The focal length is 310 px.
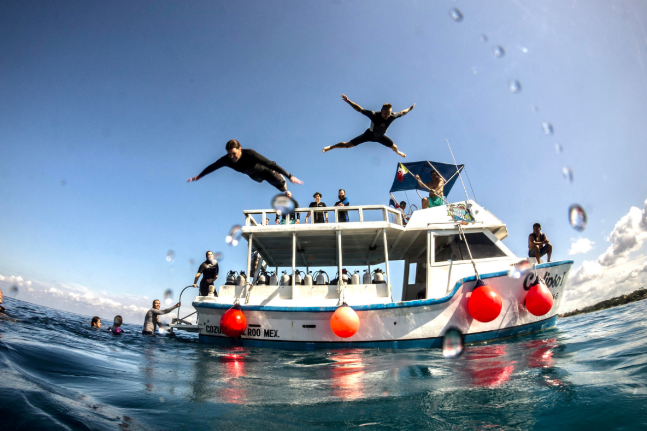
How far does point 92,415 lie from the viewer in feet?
7.13

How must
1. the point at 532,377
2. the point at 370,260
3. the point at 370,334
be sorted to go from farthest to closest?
the point at 370,260 > the point at 370,334 > the point at 532,377

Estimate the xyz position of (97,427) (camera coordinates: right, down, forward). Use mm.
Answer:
(-1430, 1341, 1963)

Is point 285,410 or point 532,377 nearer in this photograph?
point 285,410

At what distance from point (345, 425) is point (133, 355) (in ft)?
17.0

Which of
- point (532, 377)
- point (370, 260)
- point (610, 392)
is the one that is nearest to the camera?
point (610, 392)

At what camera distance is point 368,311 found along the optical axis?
7422mm

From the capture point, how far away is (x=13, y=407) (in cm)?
192

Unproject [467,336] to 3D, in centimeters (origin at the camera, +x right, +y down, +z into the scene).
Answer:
(336, 283, 727)

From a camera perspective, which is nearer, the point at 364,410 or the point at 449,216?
the point at 364,410

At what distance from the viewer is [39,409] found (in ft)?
6.57

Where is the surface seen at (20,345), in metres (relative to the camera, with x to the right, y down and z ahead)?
(-4.29, 1.84, 4.40)

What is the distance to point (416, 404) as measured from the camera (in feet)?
8.98

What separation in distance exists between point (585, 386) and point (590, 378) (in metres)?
0.37

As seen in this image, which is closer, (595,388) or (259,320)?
(595,388)

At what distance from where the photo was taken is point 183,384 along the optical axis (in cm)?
356

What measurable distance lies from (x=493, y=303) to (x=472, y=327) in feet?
3.47

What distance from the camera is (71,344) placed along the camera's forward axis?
5.80 meters

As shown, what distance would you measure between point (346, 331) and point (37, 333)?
6464 millimetres

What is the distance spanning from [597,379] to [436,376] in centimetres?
155

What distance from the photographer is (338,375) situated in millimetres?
4309

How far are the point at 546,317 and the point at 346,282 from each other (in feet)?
17.0

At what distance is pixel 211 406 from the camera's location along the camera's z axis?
274cm
